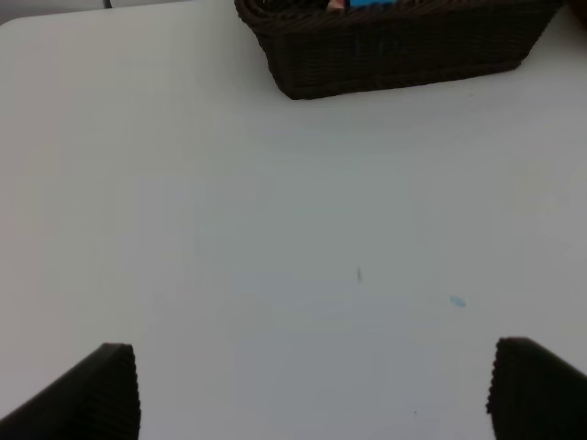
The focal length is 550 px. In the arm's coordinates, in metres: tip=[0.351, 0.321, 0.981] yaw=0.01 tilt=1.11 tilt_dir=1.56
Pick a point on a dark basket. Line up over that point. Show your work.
Dark basket: at (395, 49)
Going straight down, the gripper lands: below the picture
Error right in the picture ≈ 0.082 m
Error up in the picture ≈ 0.343 m
Picture right, in the arm's axes = (cos(yaw), sin(yaw)) = (cos(0.01), sin(0.01)) = (1.000, 0.010)
Picture up, in the arm's axes = (-sin(yaw), cos(yaw)) = (-0.010, 1.000)
Move = error right × picture right + error up × picture up = 0.082 × (1.000, 0.010) + 0.343 × (-0.010, 1.000) = (0.079, 0.344) m
New position = tip + move = (0.351, 0.321) + (0.079, 0.344) = (0.430, 0.665) m
Length of the move = √(0.079² + 0.344²) = 0.353 m
Lined up already (within 0.02 m)? 0.353 ≥ 0.02, so no
